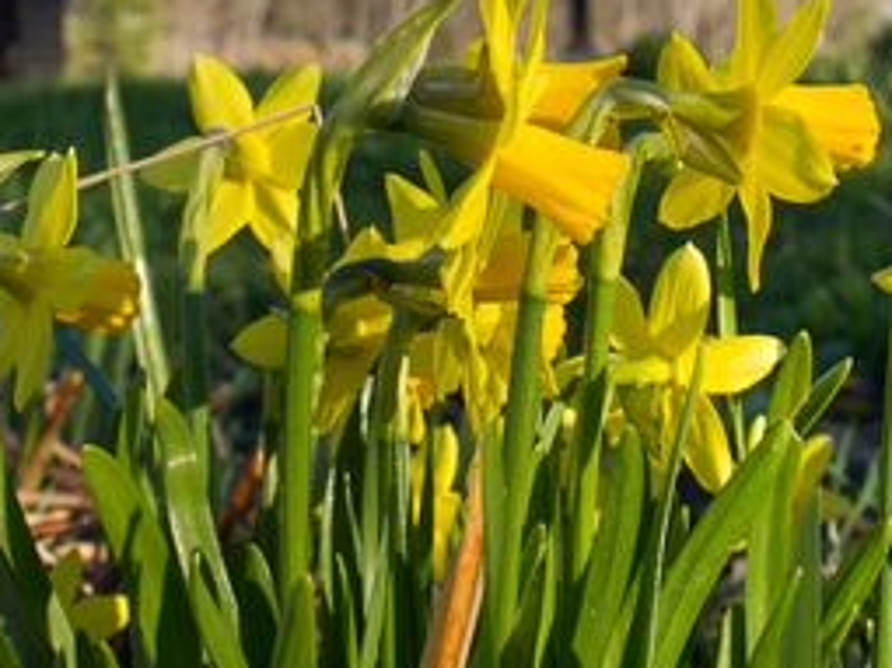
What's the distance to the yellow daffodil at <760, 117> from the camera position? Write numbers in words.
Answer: Fifty-six centimetres.
